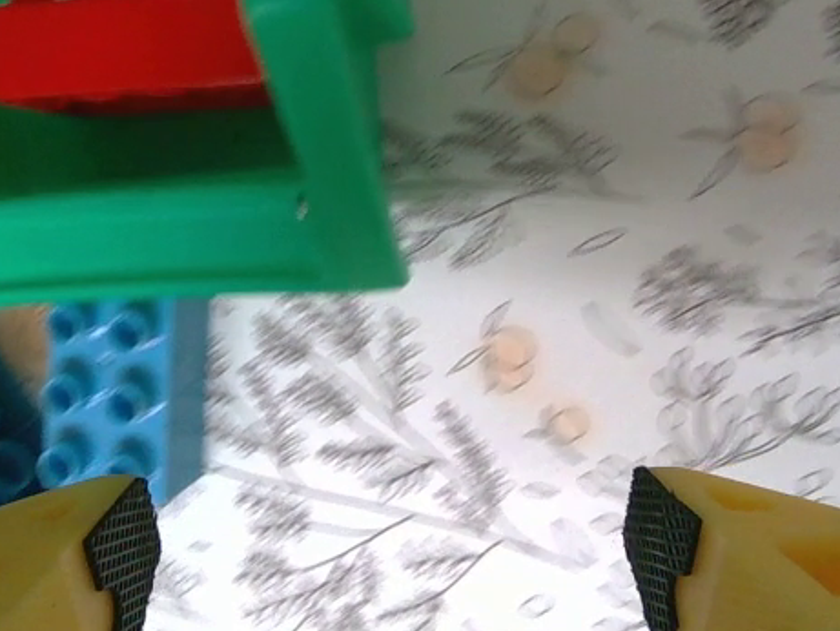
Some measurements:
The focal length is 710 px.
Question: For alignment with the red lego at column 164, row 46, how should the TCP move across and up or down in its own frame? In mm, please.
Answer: Move the gripper 42 mm to the left and 46 mm up.

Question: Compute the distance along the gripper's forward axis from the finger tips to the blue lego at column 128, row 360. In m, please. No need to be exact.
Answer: That'd be 0.06 m.

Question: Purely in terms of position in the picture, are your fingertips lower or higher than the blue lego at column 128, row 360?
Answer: In the picture, the fingertips appear lower than the blue lego at column 128, row 360.

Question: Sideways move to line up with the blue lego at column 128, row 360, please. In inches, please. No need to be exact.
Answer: Approximately 2 in to the left.

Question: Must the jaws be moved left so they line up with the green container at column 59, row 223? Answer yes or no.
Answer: yes

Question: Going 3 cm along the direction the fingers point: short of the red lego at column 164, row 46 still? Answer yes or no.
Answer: yes

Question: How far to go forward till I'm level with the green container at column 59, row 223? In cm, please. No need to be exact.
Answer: Around 5 cm to go.

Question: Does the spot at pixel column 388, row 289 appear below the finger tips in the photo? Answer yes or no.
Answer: No.

